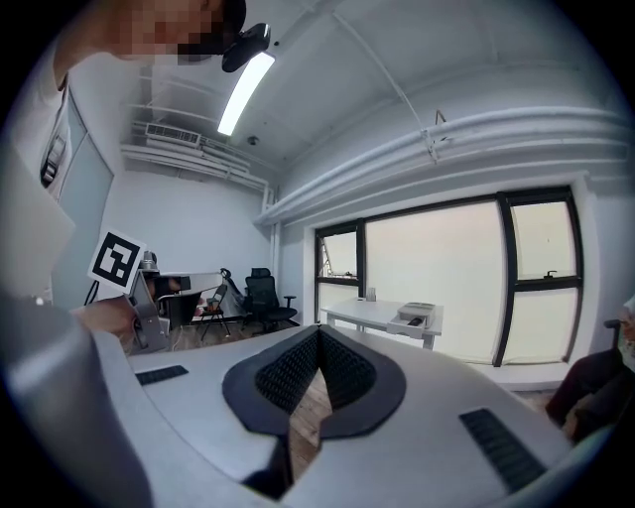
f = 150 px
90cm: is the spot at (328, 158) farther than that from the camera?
yes

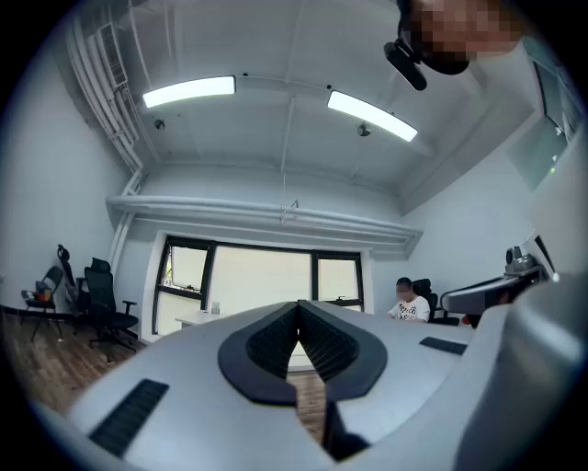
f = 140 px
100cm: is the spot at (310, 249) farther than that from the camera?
yes

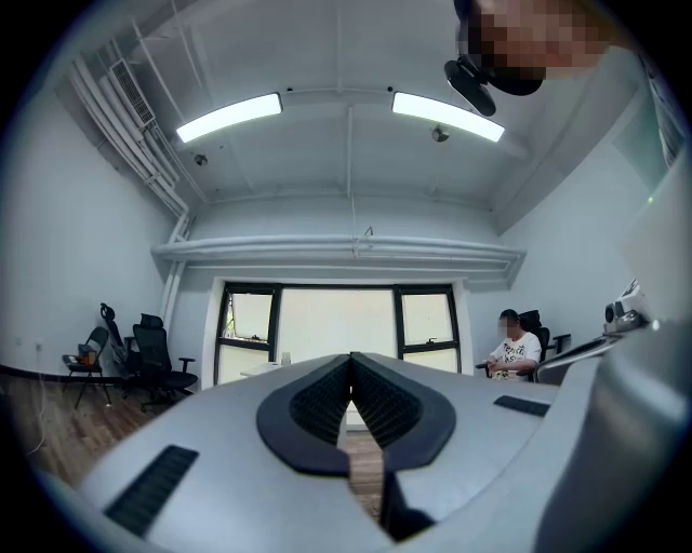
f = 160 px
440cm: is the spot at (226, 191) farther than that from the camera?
no

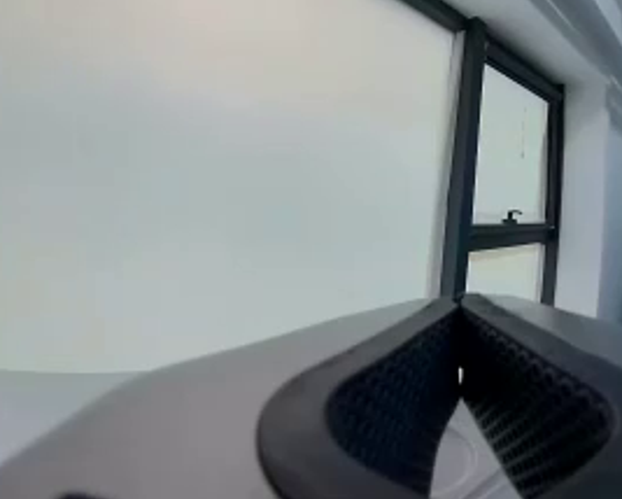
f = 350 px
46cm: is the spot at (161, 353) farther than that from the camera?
yes

